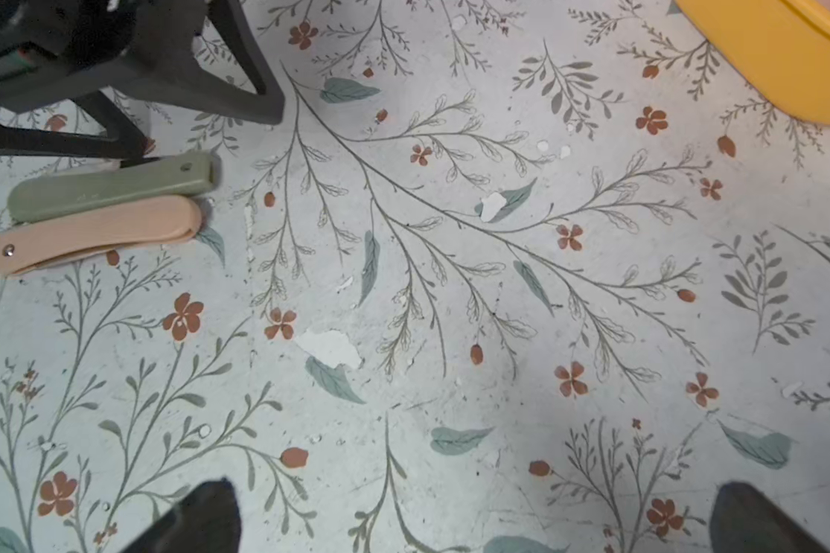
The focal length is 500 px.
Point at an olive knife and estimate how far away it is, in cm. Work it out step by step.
Location: (112, 187)
Opposite edges: (7, 204), (217, 169)
Size in the image = sqrt((217 - 7)^2 + (204 - 169)^2) = 213 px
True size: about 10.5 cm
Depth = focal length * true size / size in the image = 500 * 10.5 / 213 = 24.6 cm
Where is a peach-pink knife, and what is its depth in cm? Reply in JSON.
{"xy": [91, 240], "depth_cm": 24.1}
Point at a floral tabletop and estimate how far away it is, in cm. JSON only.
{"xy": [464, 295], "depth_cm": 23.7}
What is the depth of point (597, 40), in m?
0.296
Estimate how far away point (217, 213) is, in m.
0.256
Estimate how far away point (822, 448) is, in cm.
20.6
